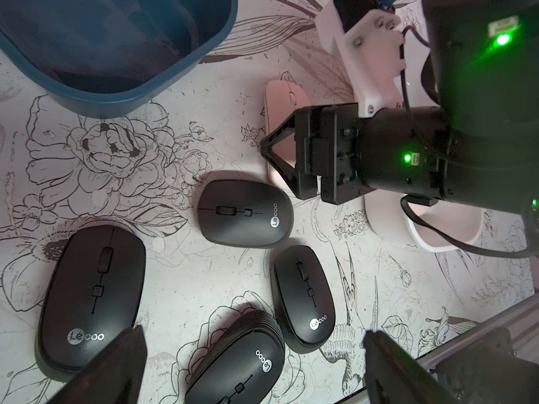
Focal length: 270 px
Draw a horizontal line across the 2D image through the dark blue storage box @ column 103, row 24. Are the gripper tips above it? no
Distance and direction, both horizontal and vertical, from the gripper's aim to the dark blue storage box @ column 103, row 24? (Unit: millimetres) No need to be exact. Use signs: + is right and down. -128, -103
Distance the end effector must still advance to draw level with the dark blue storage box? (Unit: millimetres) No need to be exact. 200
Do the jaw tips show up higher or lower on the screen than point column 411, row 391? higher
